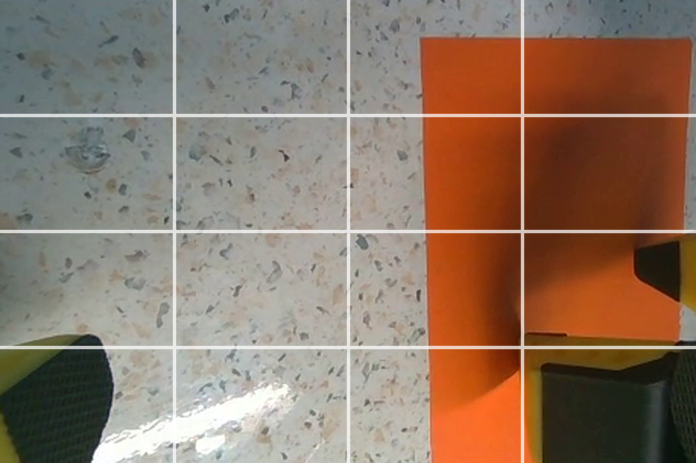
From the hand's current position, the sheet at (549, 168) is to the right.
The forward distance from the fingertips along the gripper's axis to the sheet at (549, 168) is 124 mm.
